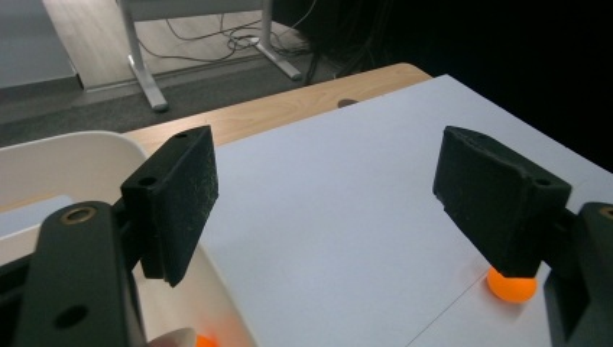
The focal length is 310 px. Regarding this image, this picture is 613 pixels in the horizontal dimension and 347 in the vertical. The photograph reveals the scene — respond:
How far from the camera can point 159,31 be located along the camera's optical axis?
209.8 cm

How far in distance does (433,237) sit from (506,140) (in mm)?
281

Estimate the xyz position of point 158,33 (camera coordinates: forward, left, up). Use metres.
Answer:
(2.075, 0.986, 0.931)

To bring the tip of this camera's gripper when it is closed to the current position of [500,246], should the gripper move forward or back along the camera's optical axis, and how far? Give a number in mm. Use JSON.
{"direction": "back", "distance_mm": 27}

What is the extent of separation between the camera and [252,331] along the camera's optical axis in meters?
0.12

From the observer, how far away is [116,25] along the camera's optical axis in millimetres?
2075

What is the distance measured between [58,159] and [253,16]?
8.652ft

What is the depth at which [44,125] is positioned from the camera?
1.33 meters

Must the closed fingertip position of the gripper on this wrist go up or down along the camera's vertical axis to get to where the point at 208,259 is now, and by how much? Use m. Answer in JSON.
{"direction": "down", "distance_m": 0.042}

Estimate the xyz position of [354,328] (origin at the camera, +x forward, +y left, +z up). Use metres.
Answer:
(0.270, -0.042, -0.134)

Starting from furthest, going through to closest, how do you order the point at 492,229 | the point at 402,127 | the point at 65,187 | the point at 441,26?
the point at 441,26
the point at 402,127
the point at 65,187
the point at 492,229

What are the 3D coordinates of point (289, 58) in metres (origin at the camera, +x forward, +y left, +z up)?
(2.085, 0.109, 0.767)

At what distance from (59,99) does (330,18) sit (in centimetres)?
145.8

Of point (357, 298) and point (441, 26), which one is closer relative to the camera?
point (357, 298)

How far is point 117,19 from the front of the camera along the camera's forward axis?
213.2 cm

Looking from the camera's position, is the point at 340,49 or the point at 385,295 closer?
the point at 385,295

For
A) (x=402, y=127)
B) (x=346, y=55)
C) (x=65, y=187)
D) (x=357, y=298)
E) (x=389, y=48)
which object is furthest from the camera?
(x=346, y=55)

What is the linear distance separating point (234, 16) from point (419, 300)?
8.590ft

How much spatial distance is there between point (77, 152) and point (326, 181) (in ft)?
0.85

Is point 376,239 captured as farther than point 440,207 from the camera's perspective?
No

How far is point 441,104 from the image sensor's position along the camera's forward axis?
22.24 inches

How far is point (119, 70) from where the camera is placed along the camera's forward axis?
5.610 ft

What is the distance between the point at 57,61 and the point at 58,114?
26.3cm

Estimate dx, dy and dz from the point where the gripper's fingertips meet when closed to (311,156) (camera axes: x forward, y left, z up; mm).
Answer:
(309, -2, 18)

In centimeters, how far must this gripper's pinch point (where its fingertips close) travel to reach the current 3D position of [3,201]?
19.6

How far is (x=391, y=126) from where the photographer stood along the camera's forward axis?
49.2 centimetres

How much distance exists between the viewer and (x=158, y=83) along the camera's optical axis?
65.87 inches
